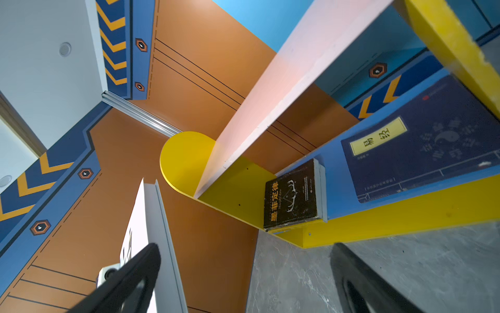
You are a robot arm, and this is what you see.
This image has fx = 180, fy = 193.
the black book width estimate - 14 centimetres.
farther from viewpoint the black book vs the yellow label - The black book.
